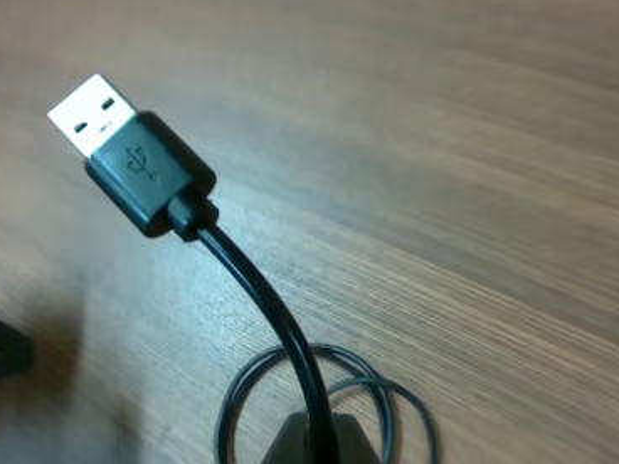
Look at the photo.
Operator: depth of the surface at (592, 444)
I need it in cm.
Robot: 22.6 cm
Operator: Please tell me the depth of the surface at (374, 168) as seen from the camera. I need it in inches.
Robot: 12.5 in
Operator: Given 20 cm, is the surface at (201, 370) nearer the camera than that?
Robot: no
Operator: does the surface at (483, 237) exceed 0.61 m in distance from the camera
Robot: no
